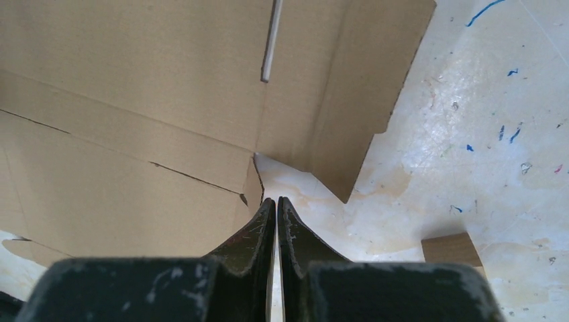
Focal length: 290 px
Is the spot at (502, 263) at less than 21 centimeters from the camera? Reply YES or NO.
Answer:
YES
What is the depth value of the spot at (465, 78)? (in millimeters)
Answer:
125 millimeters
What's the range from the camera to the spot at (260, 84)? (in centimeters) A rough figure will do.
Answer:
13 centimeters
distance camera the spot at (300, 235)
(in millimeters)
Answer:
94 millimeters
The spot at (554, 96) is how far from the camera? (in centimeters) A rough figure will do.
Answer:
12 centimeters
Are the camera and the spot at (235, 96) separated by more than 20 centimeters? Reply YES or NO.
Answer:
NO
